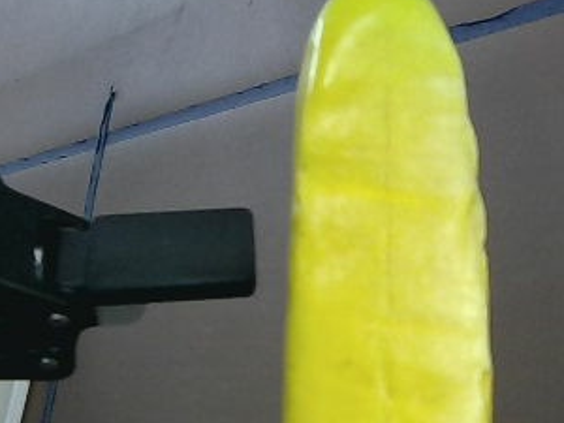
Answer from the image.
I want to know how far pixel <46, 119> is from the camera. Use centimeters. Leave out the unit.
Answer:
67.1
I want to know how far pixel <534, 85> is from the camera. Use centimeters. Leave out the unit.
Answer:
37.3
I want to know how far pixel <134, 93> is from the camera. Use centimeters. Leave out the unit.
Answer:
59.4
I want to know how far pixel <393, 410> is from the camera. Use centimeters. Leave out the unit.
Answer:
11.9
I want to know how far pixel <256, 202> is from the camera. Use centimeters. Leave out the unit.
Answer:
47.3
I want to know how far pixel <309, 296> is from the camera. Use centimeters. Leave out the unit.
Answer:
12.6
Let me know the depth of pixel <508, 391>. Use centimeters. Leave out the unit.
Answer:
33.6
